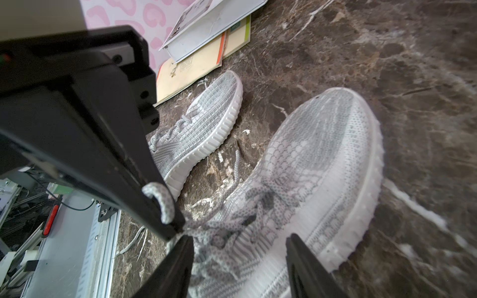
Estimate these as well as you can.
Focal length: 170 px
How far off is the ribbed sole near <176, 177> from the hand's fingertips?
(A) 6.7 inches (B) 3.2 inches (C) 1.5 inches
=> A
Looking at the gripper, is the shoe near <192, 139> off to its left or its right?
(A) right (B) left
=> B
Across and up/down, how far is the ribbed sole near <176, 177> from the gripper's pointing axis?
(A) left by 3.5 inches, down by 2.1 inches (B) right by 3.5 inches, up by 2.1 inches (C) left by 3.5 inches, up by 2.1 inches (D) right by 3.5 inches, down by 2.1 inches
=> A
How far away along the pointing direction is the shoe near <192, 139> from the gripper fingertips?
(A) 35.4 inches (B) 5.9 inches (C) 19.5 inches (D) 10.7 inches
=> B
